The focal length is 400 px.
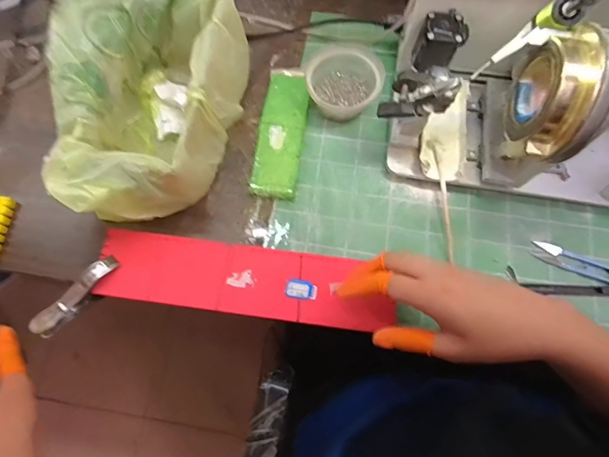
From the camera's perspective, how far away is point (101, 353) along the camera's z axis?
1.10 m

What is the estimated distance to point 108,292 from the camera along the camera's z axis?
1.474ft

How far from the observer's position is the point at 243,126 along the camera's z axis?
0.54 m

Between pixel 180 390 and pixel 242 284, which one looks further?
pixel 180 390

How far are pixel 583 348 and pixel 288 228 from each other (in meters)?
0.30

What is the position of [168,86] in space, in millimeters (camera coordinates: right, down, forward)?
(-182, -190, 519)

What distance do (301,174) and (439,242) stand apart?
188mm

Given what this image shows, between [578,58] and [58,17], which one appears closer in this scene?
[578,58]

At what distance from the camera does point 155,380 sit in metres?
1.13

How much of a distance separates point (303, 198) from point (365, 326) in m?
0.17

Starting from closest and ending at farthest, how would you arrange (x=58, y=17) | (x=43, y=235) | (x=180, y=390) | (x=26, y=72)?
(x=58, y=17) < (x=43, y=235) < (x=26, y=72) < (x=180, y=390)

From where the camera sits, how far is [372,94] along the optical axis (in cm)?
53.3

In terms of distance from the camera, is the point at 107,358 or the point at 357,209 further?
the point at 107,358

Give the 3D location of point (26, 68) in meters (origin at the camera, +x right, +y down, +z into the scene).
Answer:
(-0.403, -0.232, 0.543)

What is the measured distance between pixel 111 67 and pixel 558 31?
0.46m

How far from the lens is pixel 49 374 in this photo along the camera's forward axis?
3.334ft

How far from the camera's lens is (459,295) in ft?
1.12

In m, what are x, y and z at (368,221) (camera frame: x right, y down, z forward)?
(0.078, -0.008, 0.506)

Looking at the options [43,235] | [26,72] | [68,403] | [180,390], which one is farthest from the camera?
[180,390]

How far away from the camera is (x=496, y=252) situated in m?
0.50

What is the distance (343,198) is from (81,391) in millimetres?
971

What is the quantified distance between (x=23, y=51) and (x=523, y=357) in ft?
2.37

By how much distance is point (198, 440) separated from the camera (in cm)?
110.6
